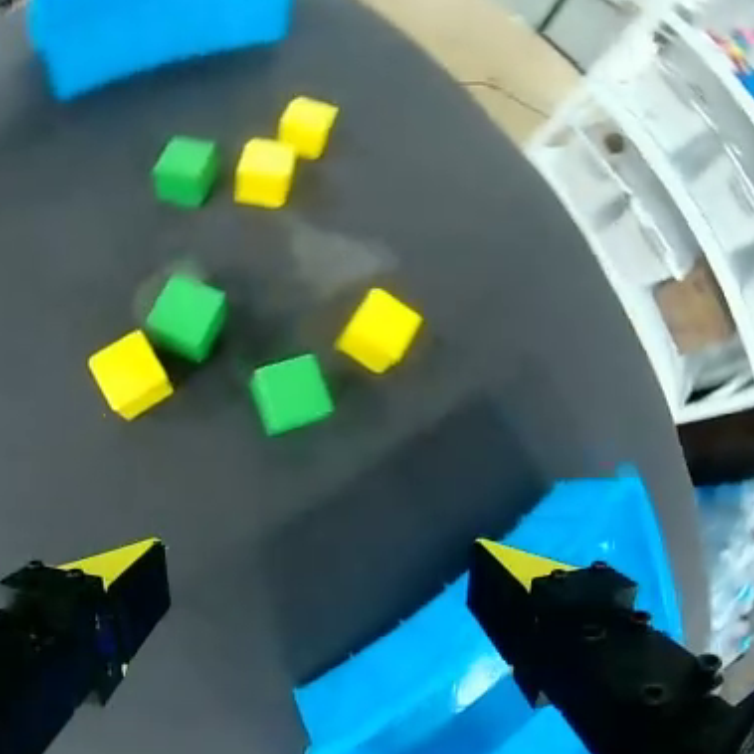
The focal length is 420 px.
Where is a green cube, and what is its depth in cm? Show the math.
Pixel: (291, 392)
Edge pixels: (255, 405), (325, 382)
Size in pixels = √((325 − 255)² + (405 − 382)²) = 74 px
Physical size ≈ 3.4 cm
Distance = focal length × physical size ÷ size in pixels = 420 × 3.4 ÷ 74 = 19.3 cm
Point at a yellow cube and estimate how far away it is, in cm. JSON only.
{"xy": [128, 373], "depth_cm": 17.9}
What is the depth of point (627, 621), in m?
0.056
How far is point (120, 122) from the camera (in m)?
0.233
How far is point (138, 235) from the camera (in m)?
0.222
